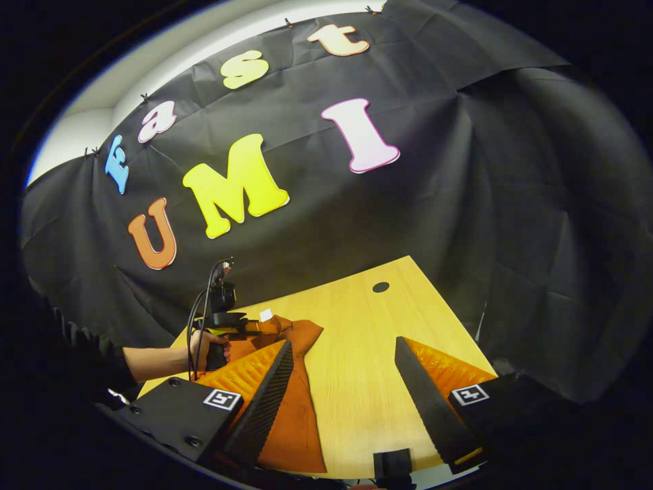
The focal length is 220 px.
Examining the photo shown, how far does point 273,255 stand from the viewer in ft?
2.570

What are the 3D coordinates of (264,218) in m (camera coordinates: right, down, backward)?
(-0.215, -0.106, -0.736)

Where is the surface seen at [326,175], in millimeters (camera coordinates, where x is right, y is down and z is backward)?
(-2, -258, -682)

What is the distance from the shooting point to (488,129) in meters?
0.509

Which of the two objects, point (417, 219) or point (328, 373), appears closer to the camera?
point (328, 373)

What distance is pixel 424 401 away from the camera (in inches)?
2.88

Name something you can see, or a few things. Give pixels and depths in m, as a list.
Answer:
- garment (296, 414): 0.298 m

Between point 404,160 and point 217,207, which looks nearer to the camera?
point 404,160

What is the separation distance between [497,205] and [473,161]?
0.205 m

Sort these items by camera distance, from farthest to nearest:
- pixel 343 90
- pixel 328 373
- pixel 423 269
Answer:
1. pixel 423 269
2. pixel 343 90
3. pixel 328 373

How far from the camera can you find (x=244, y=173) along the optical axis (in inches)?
27.22

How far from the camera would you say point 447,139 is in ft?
2.007

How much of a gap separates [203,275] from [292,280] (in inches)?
15.36

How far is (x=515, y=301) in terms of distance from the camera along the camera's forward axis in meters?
0.568

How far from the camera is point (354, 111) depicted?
0.613 m

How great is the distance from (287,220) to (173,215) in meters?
0.516

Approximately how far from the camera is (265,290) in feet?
2.782

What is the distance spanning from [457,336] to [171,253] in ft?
3.454
